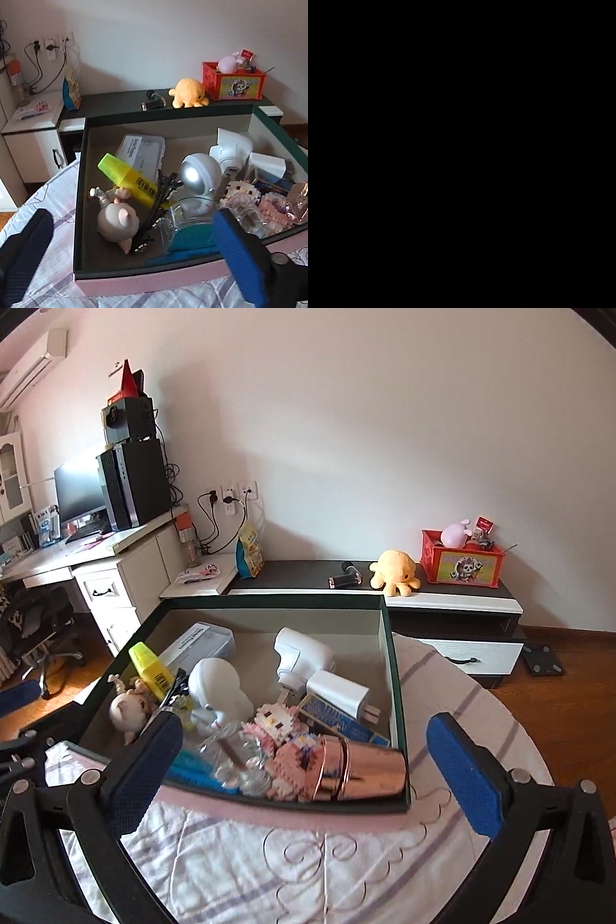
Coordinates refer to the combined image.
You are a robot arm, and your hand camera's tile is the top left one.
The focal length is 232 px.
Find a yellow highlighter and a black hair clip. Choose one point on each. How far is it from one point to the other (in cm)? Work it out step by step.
Yellow highlighter: pixel (127, 179), depth ≈ 23.8 cm
Black hair clip: pixel (159, 205), depth ≈ 22.5 cm
Difference across the image ≈ 4.1 cm
Depth difference = 23.8 − 22.5 = 1.3 cm
Straight-line distance = √(difference across the image² + depth difference²) = √(4.1² + 1.3²) = 4.3 cm
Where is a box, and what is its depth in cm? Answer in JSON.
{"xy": [155, 280], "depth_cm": 16.5}
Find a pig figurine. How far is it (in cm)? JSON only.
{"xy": [118, 222], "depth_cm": 20.1}
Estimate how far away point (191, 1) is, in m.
1.06
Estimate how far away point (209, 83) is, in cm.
122.6
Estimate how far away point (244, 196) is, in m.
0.23
